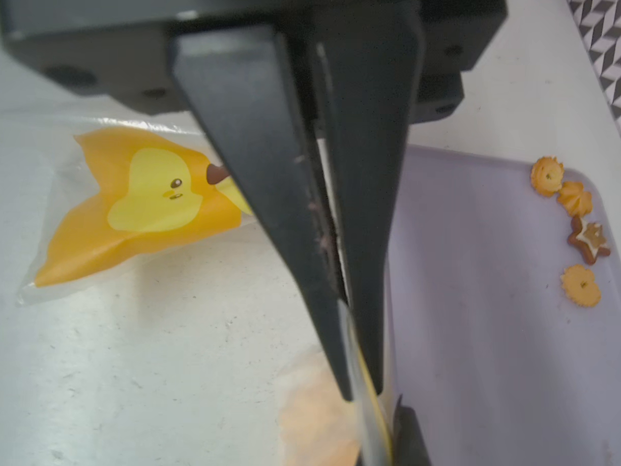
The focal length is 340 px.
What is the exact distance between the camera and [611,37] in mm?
442

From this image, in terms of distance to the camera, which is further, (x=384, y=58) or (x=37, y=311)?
(x=37, y=311)

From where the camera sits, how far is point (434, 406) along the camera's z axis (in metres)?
0.262

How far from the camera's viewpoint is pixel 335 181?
0.076m

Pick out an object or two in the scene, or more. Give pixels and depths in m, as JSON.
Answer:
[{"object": "brown star", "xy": [590, 239], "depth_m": 0.342}, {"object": "yellow chick", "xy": [142, 204], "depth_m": 0.227}, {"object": "tray", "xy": [517, 394], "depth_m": 0.277}]

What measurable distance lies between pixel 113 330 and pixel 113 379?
1.13 inches

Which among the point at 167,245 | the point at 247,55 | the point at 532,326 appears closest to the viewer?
the point at 247,55

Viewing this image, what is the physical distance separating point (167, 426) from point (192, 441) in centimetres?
1.8

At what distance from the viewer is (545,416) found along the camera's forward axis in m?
0.275

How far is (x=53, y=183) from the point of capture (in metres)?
0.277

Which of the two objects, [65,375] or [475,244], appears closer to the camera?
[65,375]

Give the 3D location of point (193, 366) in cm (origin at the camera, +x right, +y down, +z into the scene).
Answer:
(-7.6, 8.4, 24.5)

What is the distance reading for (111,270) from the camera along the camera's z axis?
0.260 metres

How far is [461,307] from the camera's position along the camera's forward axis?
297mm

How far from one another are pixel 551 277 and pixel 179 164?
363 millimetres

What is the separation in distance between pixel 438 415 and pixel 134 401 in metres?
0.216

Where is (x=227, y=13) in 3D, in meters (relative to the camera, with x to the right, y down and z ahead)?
(-0.015, -0.038, 0.066)

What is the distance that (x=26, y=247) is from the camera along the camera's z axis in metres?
0.258
